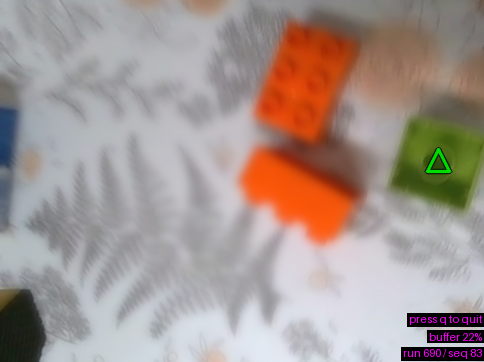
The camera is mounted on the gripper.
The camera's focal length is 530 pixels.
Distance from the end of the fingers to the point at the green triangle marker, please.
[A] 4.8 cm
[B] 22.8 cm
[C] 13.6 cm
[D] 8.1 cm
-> [C]
